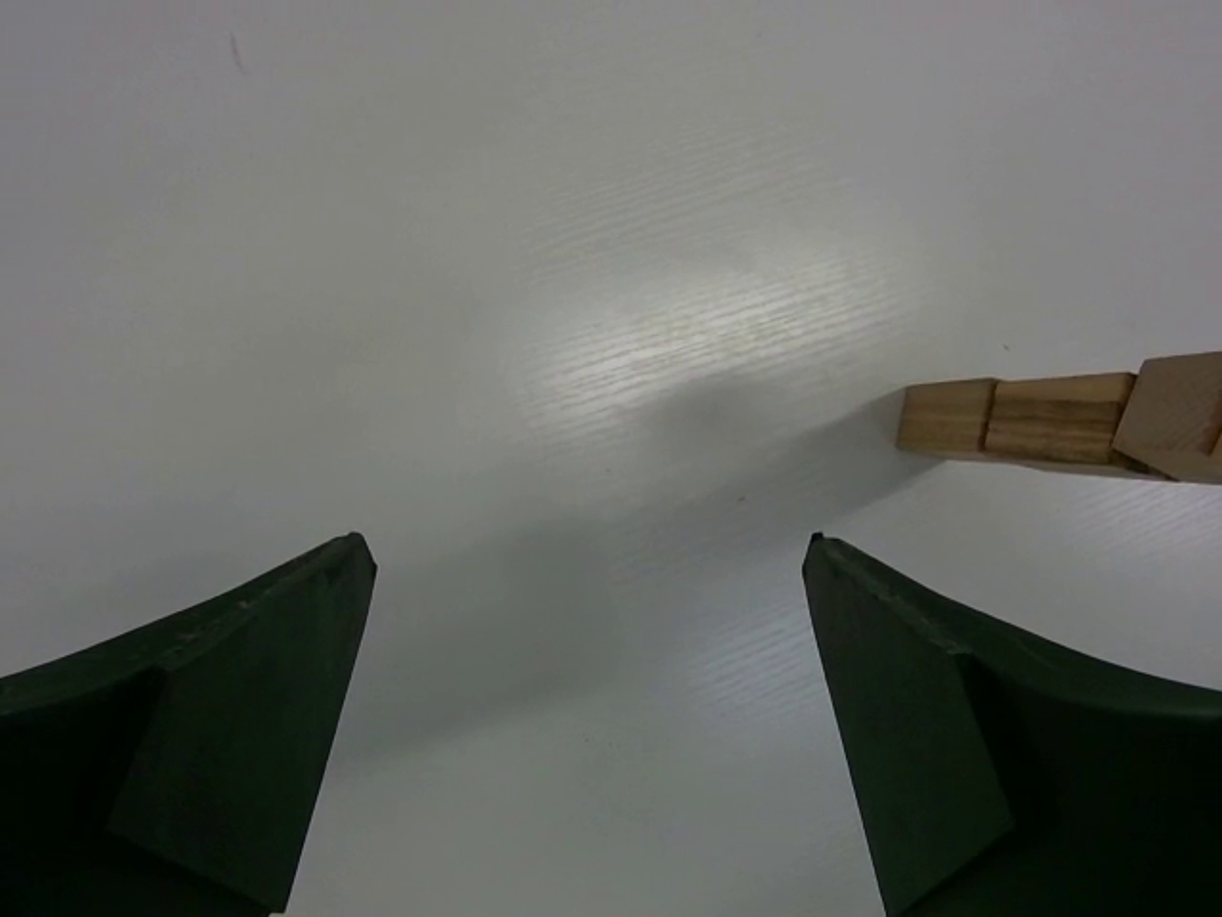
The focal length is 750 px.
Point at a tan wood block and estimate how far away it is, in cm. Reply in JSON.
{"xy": [1169, 430], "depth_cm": 20.8}
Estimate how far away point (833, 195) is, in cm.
33.2
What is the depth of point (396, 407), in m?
0.300
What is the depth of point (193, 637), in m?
0.093
